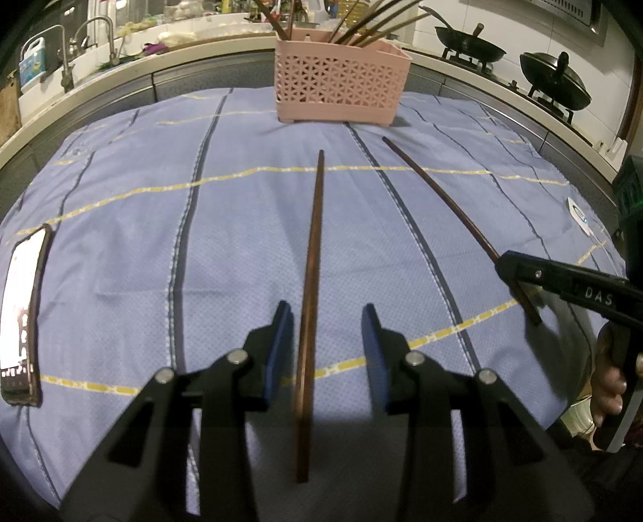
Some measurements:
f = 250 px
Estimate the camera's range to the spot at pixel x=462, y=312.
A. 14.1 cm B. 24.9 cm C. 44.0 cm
A

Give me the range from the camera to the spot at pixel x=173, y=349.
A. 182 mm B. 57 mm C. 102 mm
C

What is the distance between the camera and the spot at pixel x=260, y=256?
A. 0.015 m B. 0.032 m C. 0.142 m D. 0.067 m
C

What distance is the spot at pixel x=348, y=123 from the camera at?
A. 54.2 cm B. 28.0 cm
B

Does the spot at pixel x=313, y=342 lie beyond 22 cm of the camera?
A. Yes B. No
B

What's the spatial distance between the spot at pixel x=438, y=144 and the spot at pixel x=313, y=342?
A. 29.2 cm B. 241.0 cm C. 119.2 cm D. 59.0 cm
A

